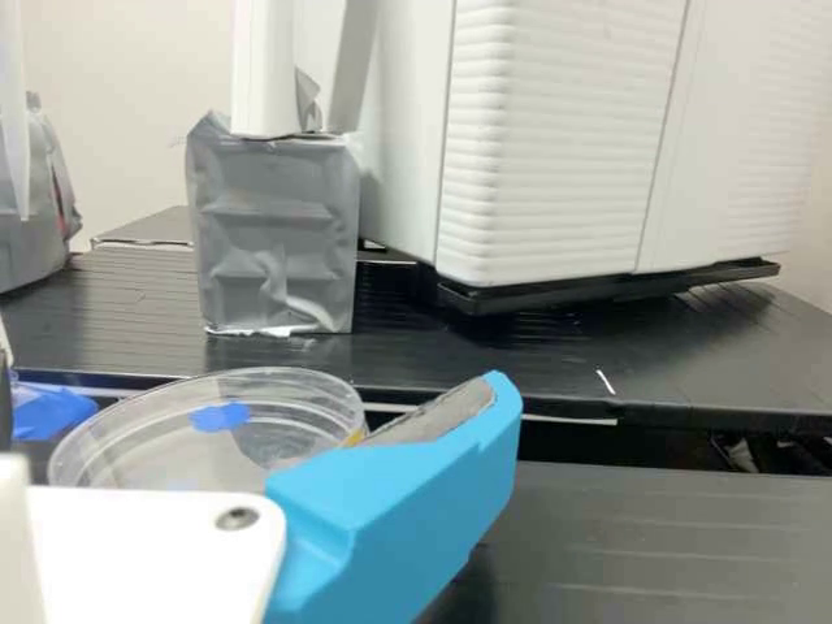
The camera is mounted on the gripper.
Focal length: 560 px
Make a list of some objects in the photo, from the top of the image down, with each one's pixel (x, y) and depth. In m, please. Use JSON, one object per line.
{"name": "gray duct-taped box", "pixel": [276, 222], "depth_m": 0.326}
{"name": "gray duct-taped box", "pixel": [33, 248], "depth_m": 0.406}

